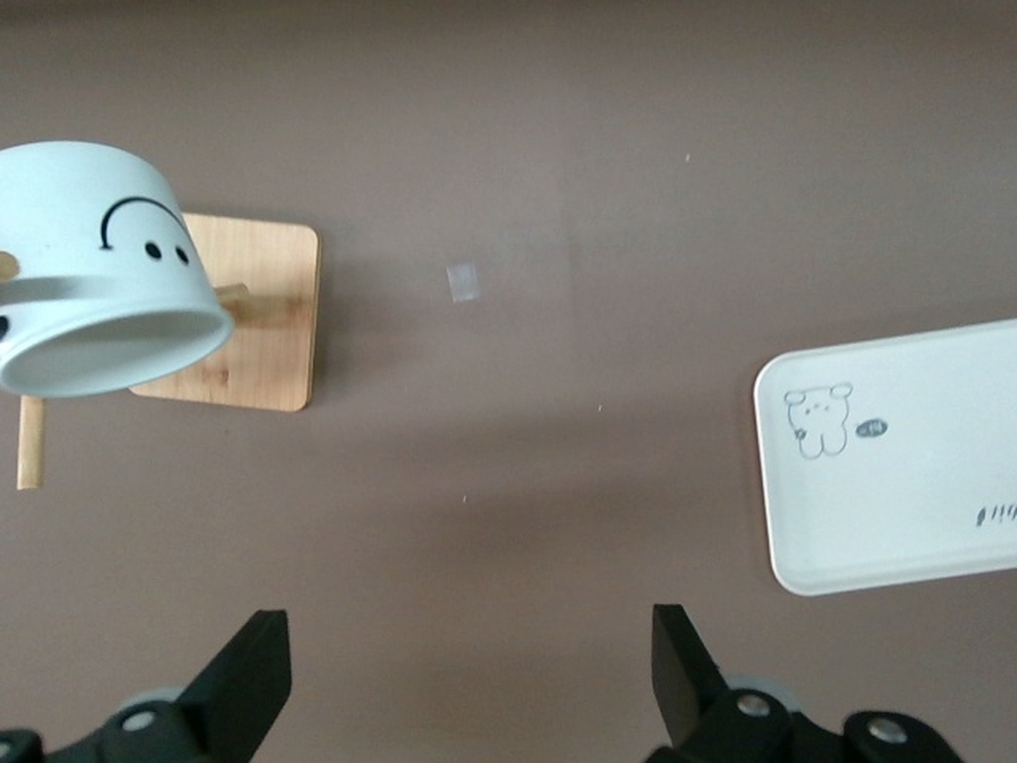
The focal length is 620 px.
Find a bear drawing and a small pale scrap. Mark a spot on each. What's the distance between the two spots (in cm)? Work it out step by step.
Bear drawing: pixel (817, 412), depth ≈ 53.7 cm
Small pale scrap: pixel (464, 285), depth ≈ 53.0 cm
Offset in the image plane ≈ 32.7 cm
Depth offset = 53.7 − 53.0 = 0.7 cm
Distance = √(offset in the image plane² + depth offset²) = √(32.7² + 0.7²) = 32.7 cm
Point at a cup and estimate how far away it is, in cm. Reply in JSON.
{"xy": [107, 298], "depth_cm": 26.6}
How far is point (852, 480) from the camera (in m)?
0.54
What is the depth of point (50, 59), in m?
0.51
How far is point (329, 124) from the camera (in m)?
0.52
